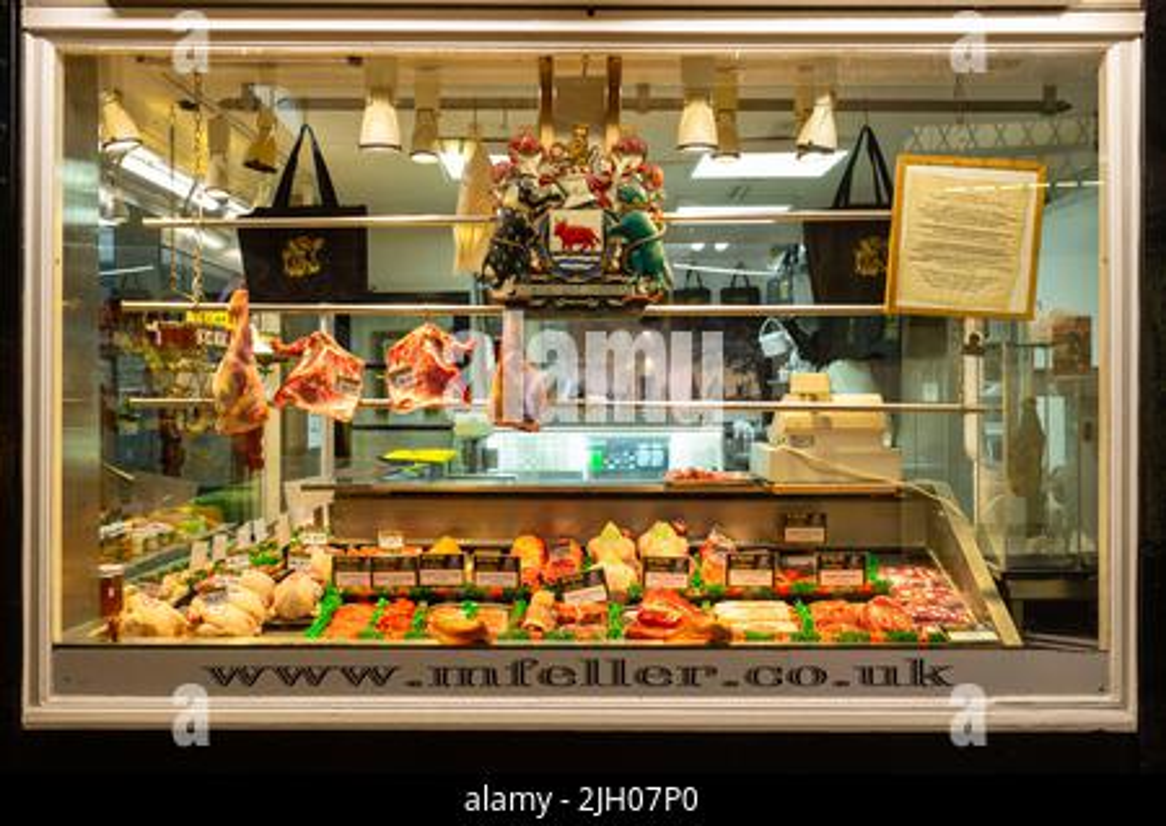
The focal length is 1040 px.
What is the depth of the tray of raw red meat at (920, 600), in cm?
371.3
